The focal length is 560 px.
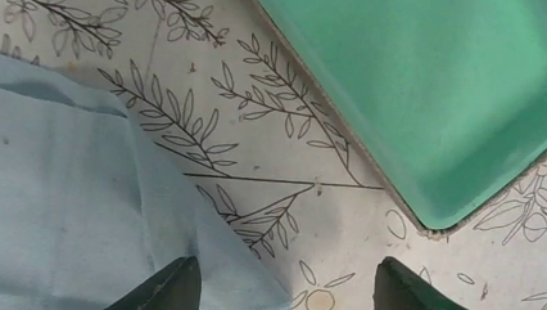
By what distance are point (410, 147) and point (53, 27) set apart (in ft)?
0.325

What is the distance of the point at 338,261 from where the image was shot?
16.7 centimetres

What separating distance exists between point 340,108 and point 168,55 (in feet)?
0.150

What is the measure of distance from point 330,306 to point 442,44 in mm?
84

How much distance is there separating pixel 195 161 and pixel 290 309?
0.055 m

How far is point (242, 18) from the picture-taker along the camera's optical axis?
0.476ft

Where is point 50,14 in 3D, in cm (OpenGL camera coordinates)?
(-5.3, 3.3, -13.8)

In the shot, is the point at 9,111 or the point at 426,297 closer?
the point at 426,297

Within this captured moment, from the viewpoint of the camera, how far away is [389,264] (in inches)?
5.32

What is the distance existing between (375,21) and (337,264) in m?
0.071

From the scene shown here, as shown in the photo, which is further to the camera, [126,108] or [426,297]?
[126,108]

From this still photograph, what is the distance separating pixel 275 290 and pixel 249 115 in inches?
2.12

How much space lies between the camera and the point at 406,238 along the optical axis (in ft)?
0.554

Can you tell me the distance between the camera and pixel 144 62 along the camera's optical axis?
0.144 m

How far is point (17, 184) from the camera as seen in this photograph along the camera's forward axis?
14.6 centimetres

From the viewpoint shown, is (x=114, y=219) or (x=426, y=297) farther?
(x=114, y=219)

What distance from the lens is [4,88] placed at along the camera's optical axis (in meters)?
0.140

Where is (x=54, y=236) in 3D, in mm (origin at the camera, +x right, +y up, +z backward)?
(-60, -22, -151)

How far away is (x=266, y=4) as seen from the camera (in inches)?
5.25

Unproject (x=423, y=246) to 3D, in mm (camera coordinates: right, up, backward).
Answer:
(47, -29, -171)

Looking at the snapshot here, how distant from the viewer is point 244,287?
163 millimetres
